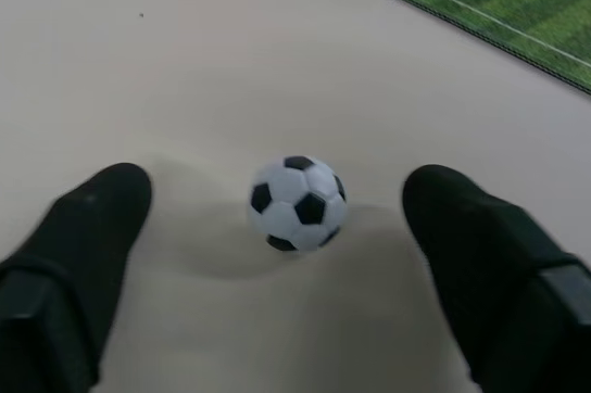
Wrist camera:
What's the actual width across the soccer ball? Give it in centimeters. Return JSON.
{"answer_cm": 2.0}
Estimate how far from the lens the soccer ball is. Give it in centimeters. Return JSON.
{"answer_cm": 9.0}
